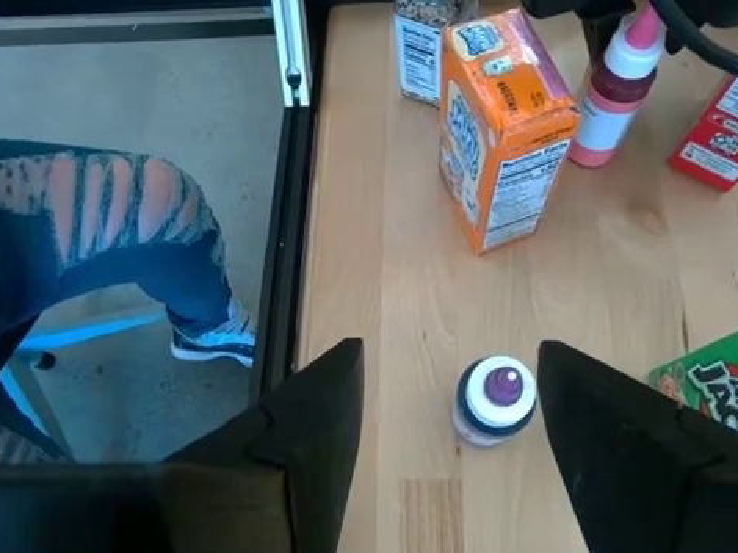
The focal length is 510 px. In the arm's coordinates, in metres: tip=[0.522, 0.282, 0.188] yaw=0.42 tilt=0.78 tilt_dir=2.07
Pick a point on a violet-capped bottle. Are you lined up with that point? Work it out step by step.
Violet-capped bottle: at (497, 395)
Going straight down, the gripper lands at: (455, 447)
Offset right in the picture ≈ 0.017 m
Offset up in the picture ≈ 0.010 m
Picture right, in the arm's axes = (cos(yaw), sin(yaw)) = (cos(0.42), sin(0.42)) = (0.913, 0.408)
Picture up, in the arm's axes = (-sin(yaw), cos(yaw)) = (-0.408, 0.913)
Move = offset right × picture right + offset up × picture up = 0.017 × (0.913, 0.408) + 0.010 × (-0.408, 0.913) = (0.011, 0.016) m
Target = tip + move = (0.522, 0.282) + (0.011, 0.016) = (0.533, 0.298) m
Length of the move = √(0.011² + 0.016²) = 0.019 m
Lined up (within 0.02 m)? 0.019 < 0.02, so yes
